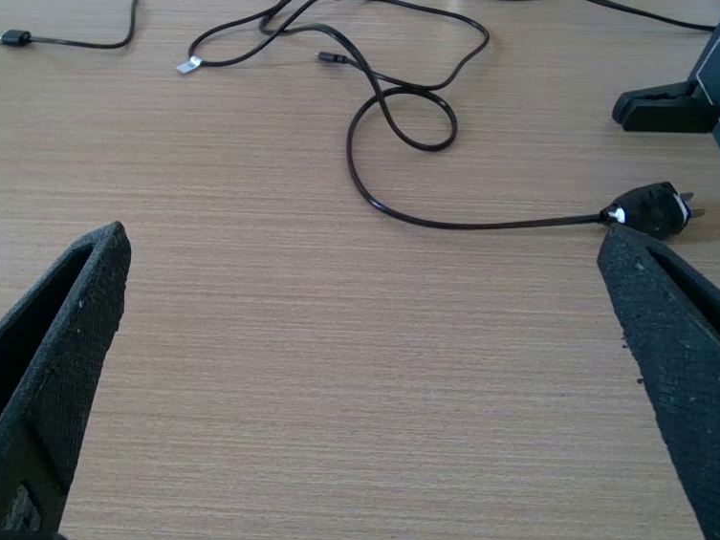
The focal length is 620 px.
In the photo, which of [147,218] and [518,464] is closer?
[518,464]

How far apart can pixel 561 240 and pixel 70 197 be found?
28.5 cm

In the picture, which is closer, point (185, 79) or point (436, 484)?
point (436, 484)

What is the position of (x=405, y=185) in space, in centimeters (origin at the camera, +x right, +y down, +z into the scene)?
(2.7, -5.1, 37.3)

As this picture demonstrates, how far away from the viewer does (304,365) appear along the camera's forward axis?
298 mm

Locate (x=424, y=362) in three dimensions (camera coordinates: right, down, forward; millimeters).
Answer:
(30, 45, 303)

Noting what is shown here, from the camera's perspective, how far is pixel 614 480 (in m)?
0.276

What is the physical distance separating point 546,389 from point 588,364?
27mm

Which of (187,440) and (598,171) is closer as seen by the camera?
(187,440)

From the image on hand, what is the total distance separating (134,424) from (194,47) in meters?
0.290

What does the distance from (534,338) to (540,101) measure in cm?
18.8

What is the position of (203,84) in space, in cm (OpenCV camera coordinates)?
(-10.9, -12.9, 42.3)

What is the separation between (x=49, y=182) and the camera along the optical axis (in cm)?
36.1

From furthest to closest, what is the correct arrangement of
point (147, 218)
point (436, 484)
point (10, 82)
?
point (10, 82) → point (147, 218) → point (436, 484)

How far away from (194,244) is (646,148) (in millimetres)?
288

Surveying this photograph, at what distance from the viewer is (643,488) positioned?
0.902ft

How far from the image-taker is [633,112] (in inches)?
15.77

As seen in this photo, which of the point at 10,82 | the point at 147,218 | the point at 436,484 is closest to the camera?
the point at 436,484

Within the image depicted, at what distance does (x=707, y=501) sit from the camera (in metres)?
0.092

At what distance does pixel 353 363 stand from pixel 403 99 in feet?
0.668

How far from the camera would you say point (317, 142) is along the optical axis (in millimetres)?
393

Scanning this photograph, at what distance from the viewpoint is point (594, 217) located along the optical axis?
353 mm

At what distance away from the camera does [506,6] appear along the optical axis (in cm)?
49.6
